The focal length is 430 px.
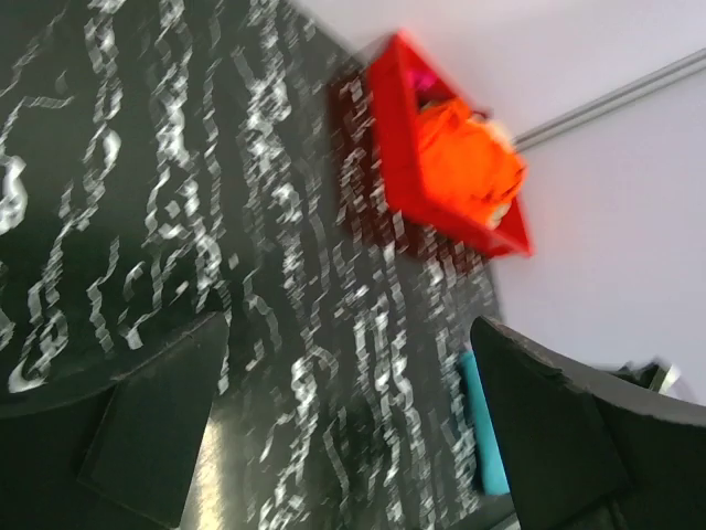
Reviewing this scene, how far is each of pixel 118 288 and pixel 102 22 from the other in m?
0.233

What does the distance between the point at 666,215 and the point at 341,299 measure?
670 millimetres

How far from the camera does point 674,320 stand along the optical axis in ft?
2.460

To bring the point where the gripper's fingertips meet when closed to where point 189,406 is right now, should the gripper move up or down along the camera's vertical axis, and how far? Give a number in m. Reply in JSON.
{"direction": "down", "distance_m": 0.018}

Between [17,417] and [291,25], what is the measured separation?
0.634 meters

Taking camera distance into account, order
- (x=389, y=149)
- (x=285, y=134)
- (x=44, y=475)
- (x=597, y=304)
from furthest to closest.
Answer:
(x=597, y=304)
(x=389, y=149)
(x=285, y=134)
(x=44, y=475)

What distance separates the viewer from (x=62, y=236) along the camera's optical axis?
0.954 feet

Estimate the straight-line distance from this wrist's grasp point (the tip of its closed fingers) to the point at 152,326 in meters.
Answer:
0.229

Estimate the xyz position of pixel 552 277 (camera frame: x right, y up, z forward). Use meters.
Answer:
(0.410, -0.018, 0.888)

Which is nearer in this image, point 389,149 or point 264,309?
point 264,309

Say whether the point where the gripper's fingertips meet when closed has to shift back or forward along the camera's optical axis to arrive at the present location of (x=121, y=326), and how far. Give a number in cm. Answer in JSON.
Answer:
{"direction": "forward", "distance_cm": 15.5}

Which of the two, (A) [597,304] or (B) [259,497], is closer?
(B) [259,497]

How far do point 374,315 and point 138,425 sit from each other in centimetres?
45.8

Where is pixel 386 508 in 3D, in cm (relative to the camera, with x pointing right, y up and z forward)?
(3.4, -25.7, 46.0)

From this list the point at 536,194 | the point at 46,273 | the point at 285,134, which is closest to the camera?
the point at 46,273

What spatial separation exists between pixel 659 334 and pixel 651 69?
0.499 m

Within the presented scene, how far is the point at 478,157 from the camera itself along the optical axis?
2.345ft

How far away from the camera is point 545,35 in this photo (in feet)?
2.317

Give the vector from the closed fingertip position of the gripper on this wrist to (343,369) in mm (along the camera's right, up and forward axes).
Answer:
(-10, -90, 320)

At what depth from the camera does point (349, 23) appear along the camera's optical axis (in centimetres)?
64.7

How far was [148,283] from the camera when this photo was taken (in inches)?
12.89

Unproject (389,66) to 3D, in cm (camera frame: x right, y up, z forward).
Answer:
(5.5, 31.5, 66.7)

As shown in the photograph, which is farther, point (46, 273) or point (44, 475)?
point (46, 273)

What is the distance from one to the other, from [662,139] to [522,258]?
13.30 inches

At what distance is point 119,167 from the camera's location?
0.336 meters

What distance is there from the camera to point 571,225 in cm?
88.5

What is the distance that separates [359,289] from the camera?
53.1 centimetres
